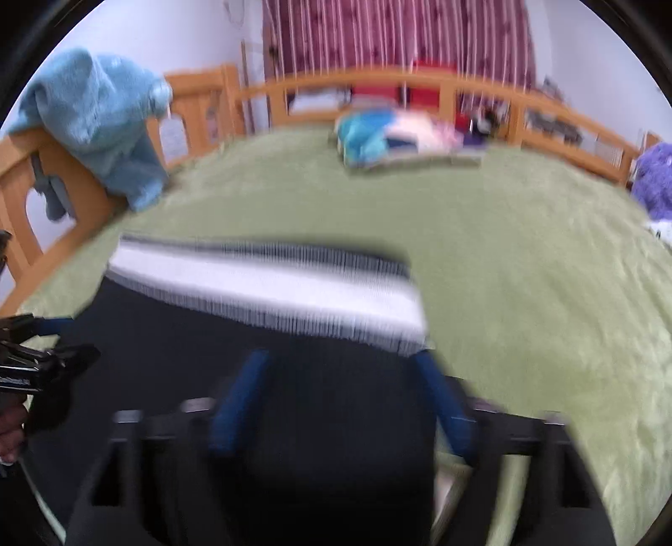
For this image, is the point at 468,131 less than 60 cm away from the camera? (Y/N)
N
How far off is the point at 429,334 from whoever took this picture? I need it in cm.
around 18.4 cm
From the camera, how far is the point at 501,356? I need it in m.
around 0.162 m
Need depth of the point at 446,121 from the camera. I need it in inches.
around 29.1 in
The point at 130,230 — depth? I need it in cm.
around 39.4 cm
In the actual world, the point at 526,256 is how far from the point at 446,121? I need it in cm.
around 76.0 cm
